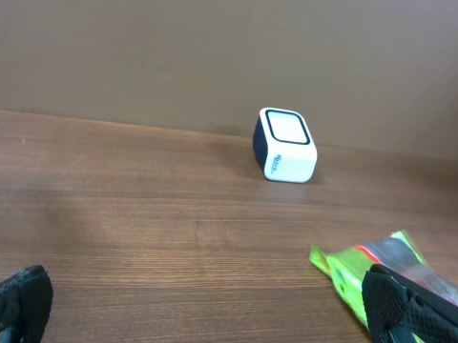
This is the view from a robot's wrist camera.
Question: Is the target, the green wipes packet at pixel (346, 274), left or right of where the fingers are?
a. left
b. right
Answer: b

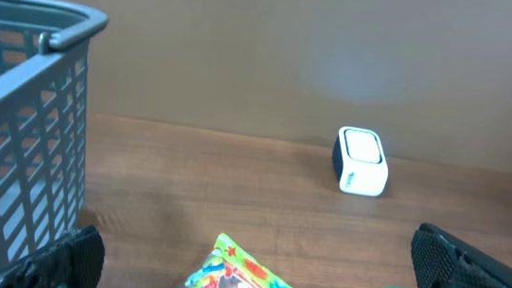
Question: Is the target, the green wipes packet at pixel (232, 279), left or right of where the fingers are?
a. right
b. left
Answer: b

